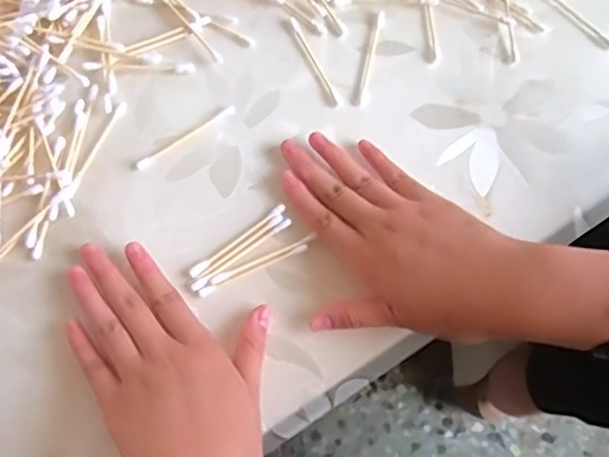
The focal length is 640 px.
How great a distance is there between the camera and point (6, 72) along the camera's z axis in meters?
0.39

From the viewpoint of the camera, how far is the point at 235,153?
0.40 metres

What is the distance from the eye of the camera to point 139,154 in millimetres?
390

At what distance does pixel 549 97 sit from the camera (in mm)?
415

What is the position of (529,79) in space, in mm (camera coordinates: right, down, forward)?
(148, -98, 417)

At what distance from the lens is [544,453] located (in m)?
0.75

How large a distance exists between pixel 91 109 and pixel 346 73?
164mm

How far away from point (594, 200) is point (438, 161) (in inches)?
3.91

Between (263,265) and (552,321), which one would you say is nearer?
(552,321)

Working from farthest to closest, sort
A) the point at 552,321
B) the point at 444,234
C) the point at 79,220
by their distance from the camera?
the point at 79,220
the point at 444,234
the point at 552,321

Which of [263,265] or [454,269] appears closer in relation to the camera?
[454,269]

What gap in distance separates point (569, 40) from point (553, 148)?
78 mm

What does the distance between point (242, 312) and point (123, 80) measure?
0.16 metres

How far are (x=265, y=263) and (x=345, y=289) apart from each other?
4.9 cm

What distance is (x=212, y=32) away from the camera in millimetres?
410

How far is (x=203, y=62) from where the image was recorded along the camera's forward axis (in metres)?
0.41

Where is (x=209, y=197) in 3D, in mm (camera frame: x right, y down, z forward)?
(-58, -19, 389)

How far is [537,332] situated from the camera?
31.2cm

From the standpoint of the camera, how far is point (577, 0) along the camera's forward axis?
42.9 centimetres

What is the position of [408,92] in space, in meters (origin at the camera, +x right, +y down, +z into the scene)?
(0.067, -0.088, 0.412)

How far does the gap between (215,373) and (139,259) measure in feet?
0.27

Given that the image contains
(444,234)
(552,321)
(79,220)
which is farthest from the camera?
(79,220)

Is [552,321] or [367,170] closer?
[552,321]
